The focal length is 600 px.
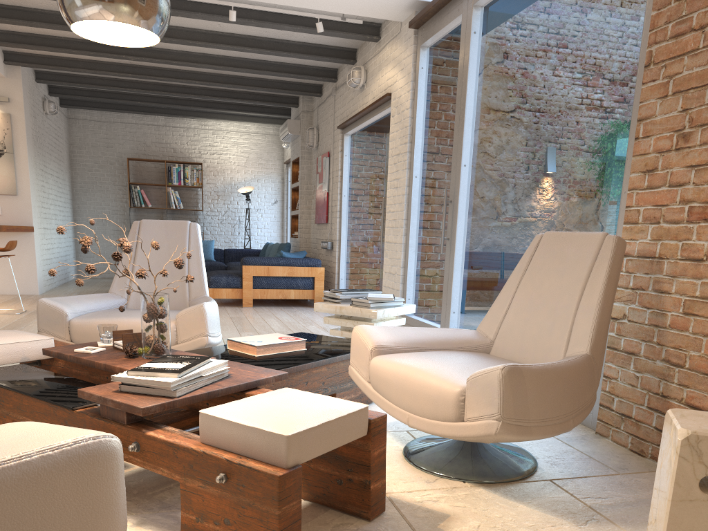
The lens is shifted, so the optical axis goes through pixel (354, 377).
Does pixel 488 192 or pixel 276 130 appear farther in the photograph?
pixel 276 130

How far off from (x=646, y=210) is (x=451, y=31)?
292cm

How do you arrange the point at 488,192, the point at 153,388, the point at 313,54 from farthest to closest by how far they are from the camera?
the point at 313,54 → the point at 488,192 → the point at 153,388

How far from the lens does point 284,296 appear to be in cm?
790

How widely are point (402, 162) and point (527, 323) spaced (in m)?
3.37

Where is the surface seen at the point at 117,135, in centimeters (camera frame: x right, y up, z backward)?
(-434, 445, -1109)

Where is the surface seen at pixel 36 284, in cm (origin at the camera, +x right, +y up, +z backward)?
(-436, 128, -829)

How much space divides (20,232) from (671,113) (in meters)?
8.09

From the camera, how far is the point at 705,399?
241cm

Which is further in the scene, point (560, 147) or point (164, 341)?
point (560, 147)

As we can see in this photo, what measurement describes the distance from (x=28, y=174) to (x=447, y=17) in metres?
6.01

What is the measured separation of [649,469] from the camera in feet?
8.55

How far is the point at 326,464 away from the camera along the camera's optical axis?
6.82 feet

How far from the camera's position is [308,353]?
10.1 ft

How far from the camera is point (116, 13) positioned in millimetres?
1680

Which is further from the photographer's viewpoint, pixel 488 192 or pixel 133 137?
pixel 133 137

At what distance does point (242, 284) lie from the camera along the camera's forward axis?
772cm

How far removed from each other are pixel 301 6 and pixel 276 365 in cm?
401

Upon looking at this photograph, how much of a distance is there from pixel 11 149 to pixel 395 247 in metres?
5.50

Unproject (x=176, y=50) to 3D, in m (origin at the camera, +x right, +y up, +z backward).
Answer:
(-2.12, 3.92, -7.22)

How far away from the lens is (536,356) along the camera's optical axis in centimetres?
268

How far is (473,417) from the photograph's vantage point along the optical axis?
2107 millimetres

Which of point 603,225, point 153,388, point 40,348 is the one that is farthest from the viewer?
point 603,225
